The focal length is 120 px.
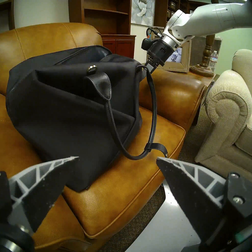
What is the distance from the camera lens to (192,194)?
6.8 centimetres

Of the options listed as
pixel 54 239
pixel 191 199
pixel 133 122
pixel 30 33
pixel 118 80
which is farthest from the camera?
pixel 30 33

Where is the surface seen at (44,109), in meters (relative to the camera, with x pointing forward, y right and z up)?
(0.198, -0.141, 0.029)

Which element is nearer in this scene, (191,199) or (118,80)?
(191,199)

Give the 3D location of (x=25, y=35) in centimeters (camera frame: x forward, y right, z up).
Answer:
(46.0, -48.7, 44.6)

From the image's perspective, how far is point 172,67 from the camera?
889mm

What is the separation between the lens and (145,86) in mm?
620

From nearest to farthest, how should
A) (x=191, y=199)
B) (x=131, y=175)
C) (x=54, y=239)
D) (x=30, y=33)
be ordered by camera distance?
(x=191, y=199) → (x=54, y=239) → (x=131, y=175) → (x=30, y=33)

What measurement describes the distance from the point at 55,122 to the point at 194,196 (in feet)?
0.779

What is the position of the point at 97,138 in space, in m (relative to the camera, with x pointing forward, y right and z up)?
(0.275, -0.065, -0.028)

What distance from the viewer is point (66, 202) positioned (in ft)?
0.833

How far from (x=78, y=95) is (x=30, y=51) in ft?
1.748

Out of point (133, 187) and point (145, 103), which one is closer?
point (133, 187)

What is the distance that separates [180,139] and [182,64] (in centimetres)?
65.5

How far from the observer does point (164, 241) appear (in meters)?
0.505

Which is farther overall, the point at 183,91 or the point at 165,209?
the point at 165,209

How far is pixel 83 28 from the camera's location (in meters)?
0.685

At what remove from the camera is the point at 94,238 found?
0.246m

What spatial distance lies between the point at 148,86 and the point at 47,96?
513mm

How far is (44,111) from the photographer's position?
0.660 feet

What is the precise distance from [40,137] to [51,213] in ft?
0.468

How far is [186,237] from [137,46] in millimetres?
3095

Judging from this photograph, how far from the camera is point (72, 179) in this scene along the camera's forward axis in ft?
0.905
